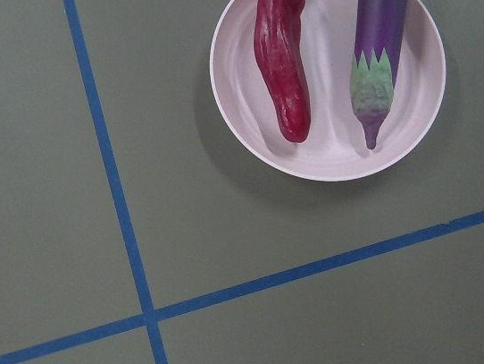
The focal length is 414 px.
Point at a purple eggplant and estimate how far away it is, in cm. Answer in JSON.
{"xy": [381, 16], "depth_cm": 32.9}
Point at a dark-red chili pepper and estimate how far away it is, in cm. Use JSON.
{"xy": [280, 56], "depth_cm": 33.6}
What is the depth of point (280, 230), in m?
0.36
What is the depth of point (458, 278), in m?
0.35
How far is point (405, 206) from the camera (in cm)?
36.3
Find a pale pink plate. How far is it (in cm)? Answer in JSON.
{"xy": [332, 79], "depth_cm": 37.0}
